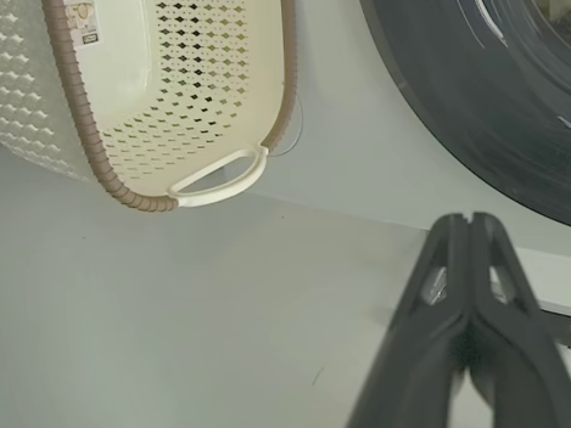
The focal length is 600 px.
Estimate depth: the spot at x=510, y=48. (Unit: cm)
43.2 cm
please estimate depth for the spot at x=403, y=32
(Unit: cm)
43.3 cm
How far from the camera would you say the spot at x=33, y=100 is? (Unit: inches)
15.0 in
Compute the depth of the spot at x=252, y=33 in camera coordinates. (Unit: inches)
21.1 in
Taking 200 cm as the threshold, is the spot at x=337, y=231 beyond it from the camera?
no
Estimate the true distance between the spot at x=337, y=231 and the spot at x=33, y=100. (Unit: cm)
72.0 cm
